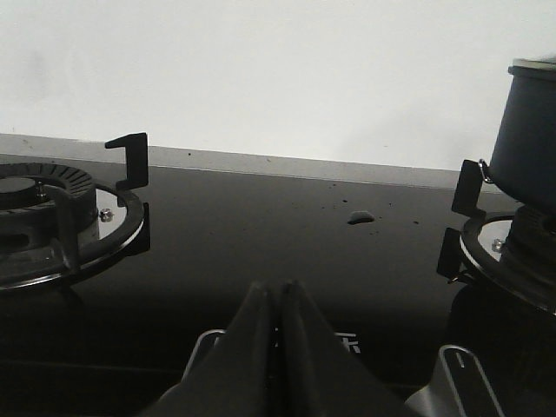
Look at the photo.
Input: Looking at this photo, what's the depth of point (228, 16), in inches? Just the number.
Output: 19.7
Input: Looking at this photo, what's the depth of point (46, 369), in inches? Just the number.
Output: 8.2
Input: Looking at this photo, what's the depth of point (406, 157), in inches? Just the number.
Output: 22.5
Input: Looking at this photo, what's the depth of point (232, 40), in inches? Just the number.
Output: 20.1
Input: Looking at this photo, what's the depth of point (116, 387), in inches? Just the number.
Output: 7.9
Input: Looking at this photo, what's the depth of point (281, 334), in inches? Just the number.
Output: 4.0
